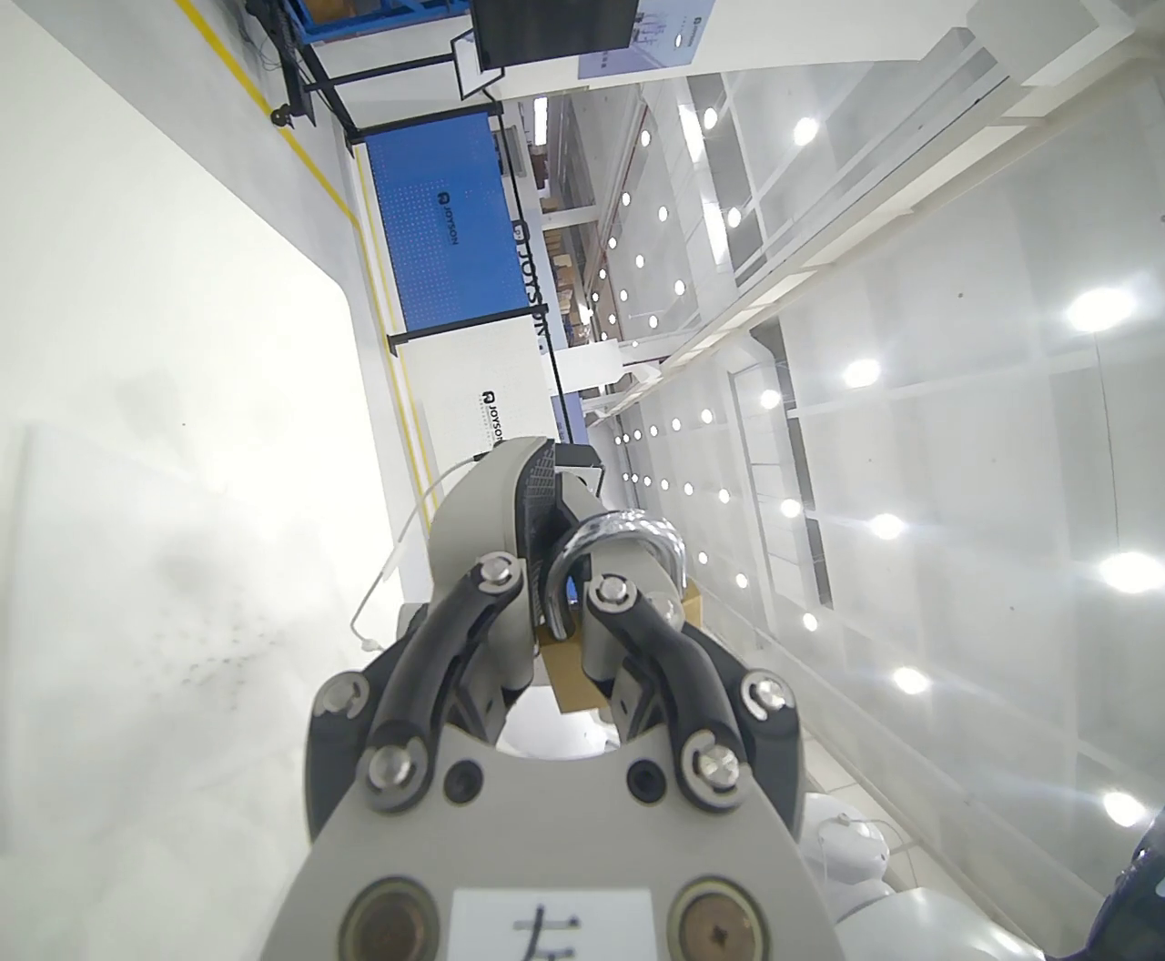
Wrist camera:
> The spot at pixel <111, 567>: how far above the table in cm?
0.0 cm
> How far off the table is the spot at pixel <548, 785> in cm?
24.7 cm
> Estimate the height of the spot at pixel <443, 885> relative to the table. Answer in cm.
23.4 cm
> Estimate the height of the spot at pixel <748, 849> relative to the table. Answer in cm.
27.1 cm
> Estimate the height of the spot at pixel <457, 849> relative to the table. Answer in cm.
23.5 cm
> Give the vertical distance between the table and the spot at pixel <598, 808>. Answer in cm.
25.3 cm
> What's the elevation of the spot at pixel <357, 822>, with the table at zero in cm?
22.2 cm
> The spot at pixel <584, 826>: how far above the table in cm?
25.1 cm
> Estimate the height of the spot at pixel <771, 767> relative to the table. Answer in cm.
28.0 cm
